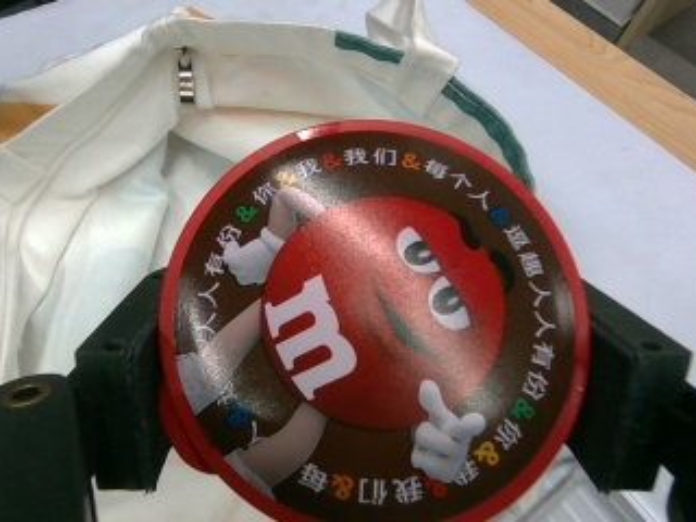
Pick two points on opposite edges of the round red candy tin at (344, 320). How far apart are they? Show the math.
Actual size ≈ 6.6 cm
Edges: (162, 320), (588, 320)
Size in the image = 588 − 162 = 426 px
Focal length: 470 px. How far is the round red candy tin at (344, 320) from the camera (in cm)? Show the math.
Distance = focal length × actual size ÷ size in the image = 470 × 6.6 ÷ 426 = 7.3 cm
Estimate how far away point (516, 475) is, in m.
0.068
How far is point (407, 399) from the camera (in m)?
0.071
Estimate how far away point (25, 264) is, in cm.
23.9
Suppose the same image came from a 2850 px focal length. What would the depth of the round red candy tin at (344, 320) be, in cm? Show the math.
Distance = focal length × actual size ÷ size in the image = 2850 × 6.6 ÷ 426 = 44.2 cm
